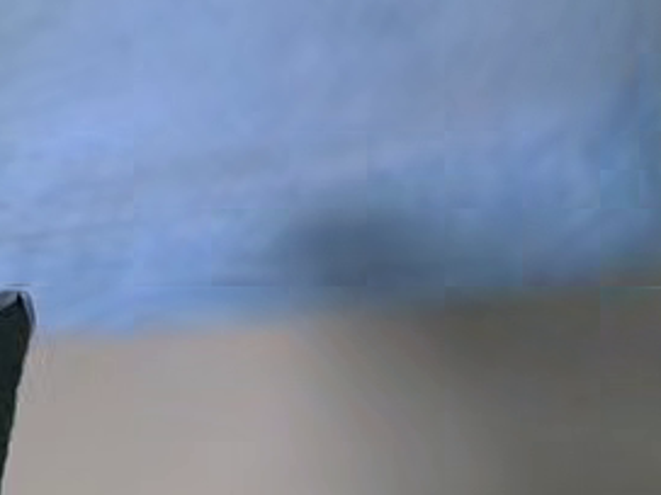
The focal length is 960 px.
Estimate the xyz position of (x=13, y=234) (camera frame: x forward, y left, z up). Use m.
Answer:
(0.207, 0.070, 0.003)

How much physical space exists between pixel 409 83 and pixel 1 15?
130 millimetres

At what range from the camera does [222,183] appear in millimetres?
178

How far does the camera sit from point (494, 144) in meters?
0.147

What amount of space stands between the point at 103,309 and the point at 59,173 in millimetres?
41

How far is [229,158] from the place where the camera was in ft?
0.586

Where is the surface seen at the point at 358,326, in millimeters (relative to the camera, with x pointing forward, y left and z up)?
(149, -4, -12)

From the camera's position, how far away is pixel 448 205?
14.7 centimetres

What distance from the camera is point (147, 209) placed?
0.186 m

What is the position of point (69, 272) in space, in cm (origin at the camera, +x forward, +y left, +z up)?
(19.1, 5.3, -0.5)

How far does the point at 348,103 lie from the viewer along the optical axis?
168 mm

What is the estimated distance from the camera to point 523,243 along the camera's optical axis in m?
0.137

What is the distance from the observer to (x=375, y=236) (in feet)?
0.502

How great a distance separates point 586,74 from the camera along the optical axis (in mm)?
143
